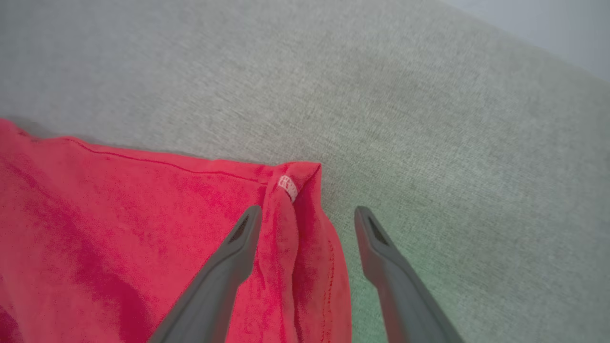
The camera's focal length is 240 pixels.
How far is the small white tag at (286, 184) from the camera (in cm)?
13.4
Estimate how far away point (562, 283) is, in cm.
13.5
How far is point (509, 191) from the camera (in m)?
0.145
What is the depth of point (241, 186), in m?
0.144
